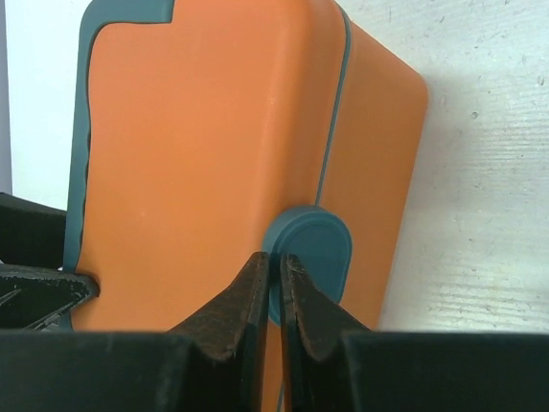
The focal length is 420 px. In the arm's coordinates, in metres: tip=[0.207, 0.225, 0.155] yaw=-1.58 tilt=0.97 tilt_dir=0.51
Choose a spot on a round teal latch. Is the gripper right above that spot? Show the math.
Round teal latch: pixel (308, 233)
Going straight down, the gripper lands at: (367, 237)
Offset right in the picture ≈ 0.008 m (as if seen from straight overhead; perspective puts the point's pixel left of the landing spot)
Offset up in the picture ≈ 0.010 m
Picture right, in the arm's axes = (cos(yaw), sin(yaw)) = (cos(-1.58), sin(-1.58)) = (-0.009, -1.000)
Picture up, in the arm's axes = (-sin(yaw), cos(yaw)) = (1.000, -0.009)
Move = offset right × picture right + offset up × picture up = 0.008 × (-0.009, -1.000) + 0.010 × (1.000, -0.009) = (0.010, -0.008) m
New position = tip + move = (0.207, 0.225) + (0.010, -0.008) = (0.217, 0.217) m
Length of the move = √(0.010² + (-0.008)²) = 0.013 m
Lined up (within 0.02 m)? 0.013 < 0.02, so yes
